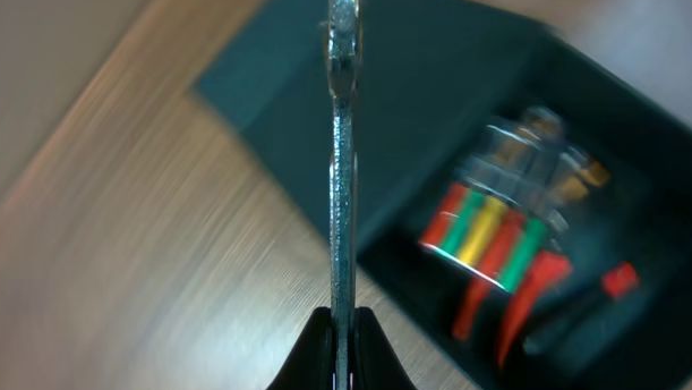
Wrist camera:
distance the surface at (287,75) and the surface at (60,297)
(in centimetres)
~33.1 cm.

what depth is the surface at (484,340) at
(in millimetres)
~292 mm.

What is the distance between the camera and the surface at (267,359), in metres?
~0.328 m.

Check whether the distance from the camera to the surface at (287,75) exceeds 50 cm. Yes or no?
No.

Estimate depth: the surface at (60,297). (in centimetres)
~38.2 cm.

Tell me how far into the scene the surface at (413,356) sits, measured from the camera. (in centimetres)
~30.3 cm.

